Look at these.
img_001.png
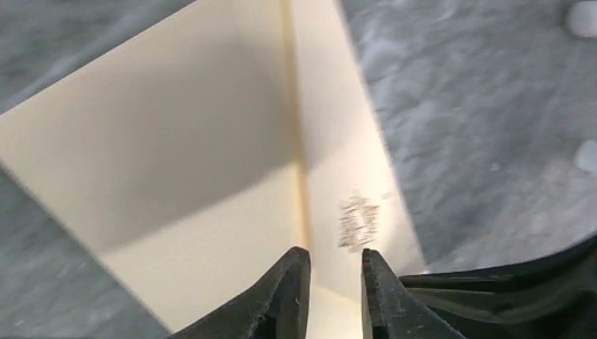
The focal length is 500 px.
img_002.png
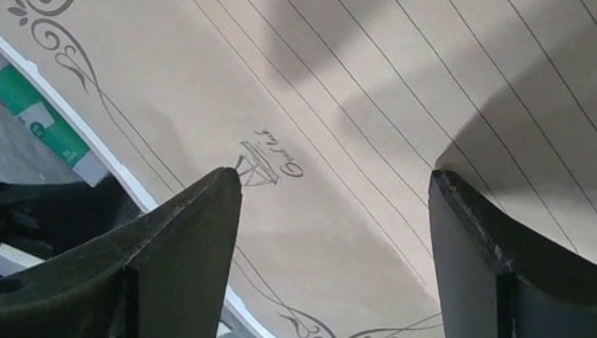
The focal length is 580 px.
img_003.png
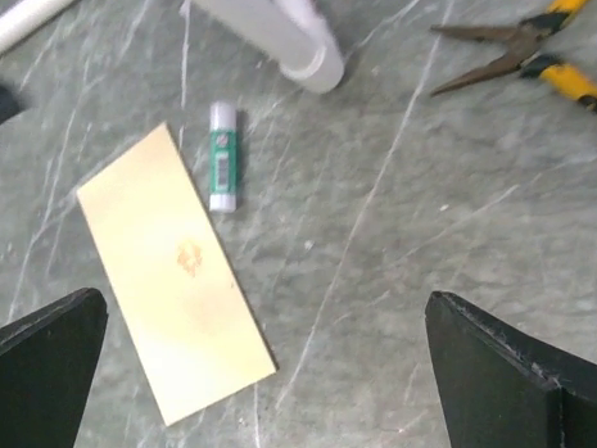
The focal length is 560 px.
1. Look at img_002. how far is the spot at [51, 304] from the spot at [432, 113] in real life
Roughly 0.092 metres.
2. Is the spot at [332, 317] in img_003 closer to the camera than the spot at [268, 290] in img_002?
No.
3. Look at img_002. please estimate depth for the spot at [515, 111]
Roughly 0.118 metres.
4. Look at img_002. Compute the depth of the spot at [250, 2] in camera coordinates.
Roughly 0.143 metres.
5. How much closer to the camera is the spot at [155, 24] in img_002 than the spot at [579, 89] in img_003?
0.163 metres.
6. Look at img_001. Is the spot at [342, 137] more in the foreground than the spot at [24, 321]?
No.
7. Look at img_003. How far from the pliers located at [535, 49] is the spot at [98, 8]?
Roughly 0.375 metres.
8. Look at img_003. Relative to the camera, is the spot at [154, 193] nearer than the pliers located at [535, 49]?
No.
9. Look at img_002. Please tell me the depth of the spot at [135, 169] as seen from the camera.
Roughly 0.219 metres.
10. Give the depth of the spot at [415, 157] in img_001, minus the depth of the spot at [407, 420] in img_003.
-0.141 metres.
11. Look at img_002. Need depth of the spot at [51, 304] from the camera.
Roughly 0.066 metres.
